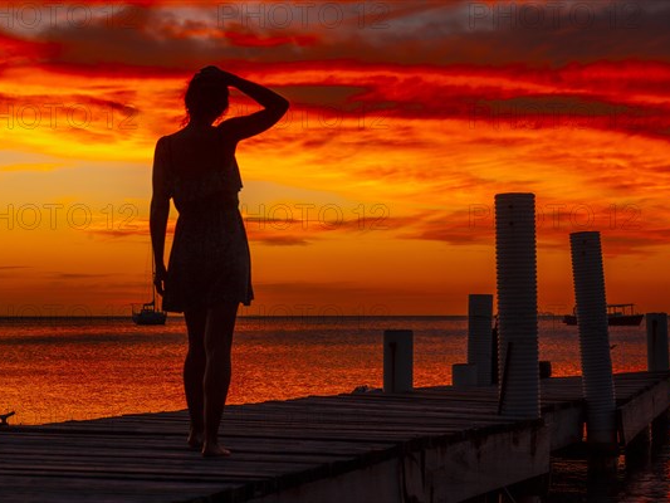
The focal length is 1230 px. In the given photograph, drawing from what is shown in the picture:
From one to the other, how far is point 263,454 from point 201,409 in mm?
528

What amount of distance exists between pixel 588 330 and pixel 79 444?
768 cm

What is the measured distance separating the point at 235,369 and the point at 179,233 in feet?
238

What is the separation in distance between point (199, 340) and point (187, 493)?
159cm

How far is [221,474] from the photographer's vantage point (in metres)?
7.35

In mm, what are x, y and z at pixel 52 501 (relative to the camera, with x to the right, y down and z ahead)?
(-1493, 1317, 6491)

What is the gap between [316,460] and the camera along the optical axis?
26.4ft

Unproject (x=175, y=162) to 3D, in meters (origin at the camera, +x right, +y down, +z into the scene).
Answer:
(-1.03, -0.57, 7.95)

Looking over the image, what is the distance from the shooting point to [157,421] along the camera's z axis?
11133 millimetres

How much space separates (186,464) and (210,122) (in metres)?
2.20

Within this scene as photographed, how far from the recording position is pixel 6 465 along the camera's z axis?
7.90 m

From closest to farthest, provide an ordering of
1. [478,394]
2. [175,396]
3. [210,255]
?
[210,255]
[478,394]
[175,396]

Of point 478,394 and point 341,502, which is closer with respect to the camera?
point 341,502

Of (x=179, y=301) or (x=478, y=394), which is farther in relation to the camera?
(x=478, y=394)

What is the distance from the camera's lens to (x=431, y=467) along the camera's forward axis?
31.3 ft

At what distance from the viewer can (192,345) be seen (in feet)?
26.8

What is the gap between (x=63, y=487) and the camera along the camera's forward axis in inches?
276

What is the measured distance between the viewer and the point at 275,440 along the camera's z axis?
9.45 metres

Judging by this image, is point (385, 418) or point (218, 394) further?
point (385, 418)

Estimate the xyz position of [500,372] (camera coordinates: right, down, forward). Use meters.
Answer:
(1.62, 1.18, 11.98)

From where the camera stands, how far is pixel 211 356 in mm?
7859

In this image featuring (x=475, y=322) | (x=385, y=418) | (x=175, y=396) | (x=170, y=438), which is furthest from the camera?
(x=175, y=396)

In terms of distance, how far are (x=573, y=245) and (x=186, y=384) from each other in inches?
297
